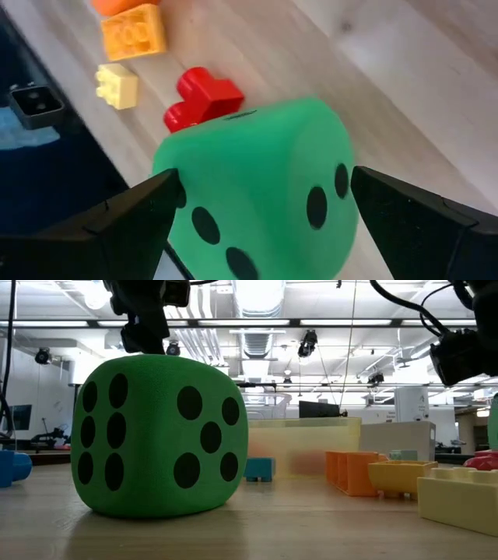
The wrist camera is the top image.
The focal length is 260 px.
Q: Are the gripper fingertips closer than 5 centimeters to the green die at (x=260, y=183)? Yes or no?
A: Yes.
